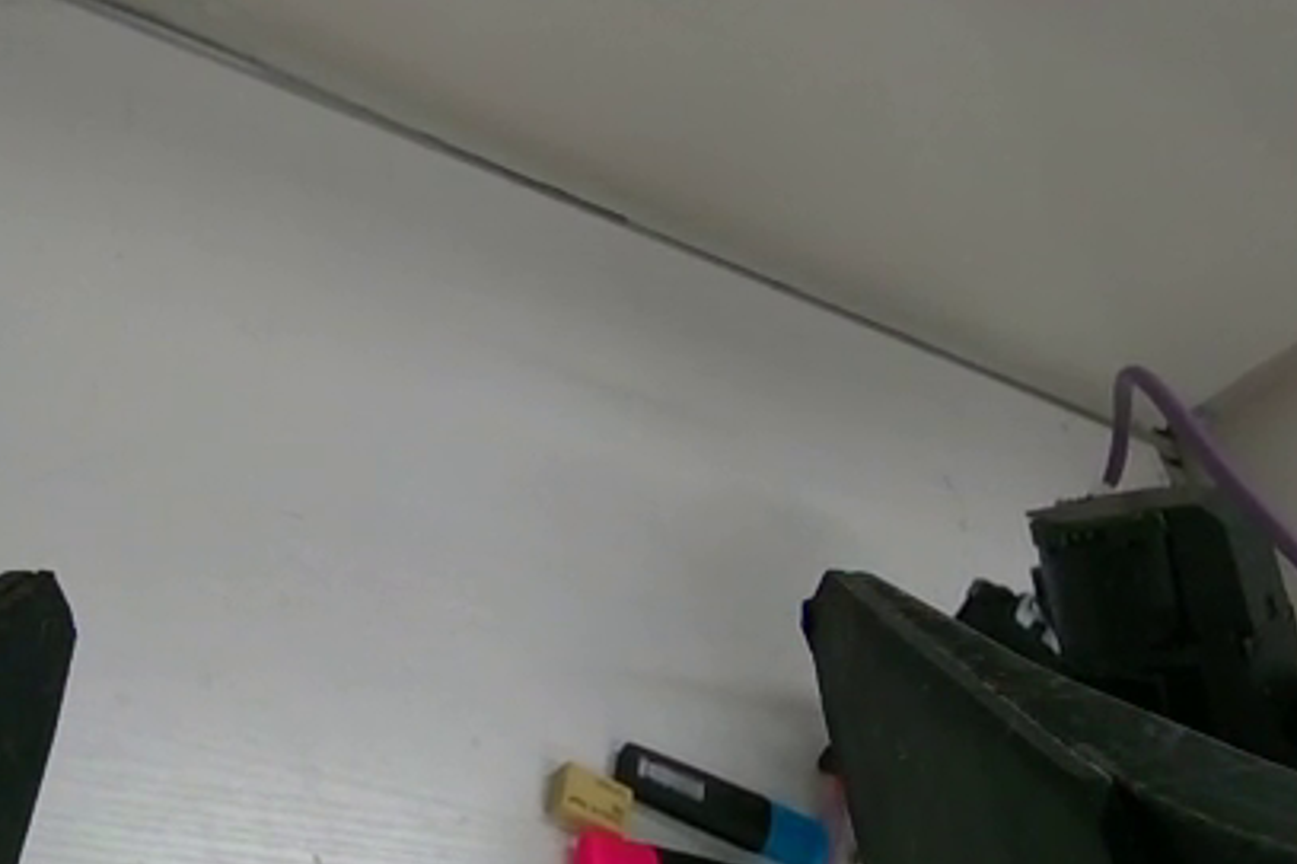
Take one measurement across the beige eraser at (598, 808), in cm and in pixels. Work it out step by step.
Real size: about 3.6 cm
Endpoints: (549, 783), (626, 822)
Size in the image = sqrt((626 - 549)^2 + (822 - 783)^2) = 86 px
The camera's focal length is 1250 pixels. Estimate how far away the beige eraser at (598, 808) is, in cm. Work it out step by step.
Depth = focal length * real size / size in the image = 1250 * 3.6 / 86 = 52.3 cm
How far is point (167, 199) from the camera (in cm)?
59.8
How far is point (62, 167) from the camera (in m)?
0.577
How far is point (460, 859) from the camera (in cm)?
48.6
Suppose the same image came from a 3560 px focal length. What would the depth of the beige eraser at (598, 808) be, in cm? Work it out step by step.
Depth = focal length * real size / size in the image = 3560 * 3.6 / 86 = 149.0 cm
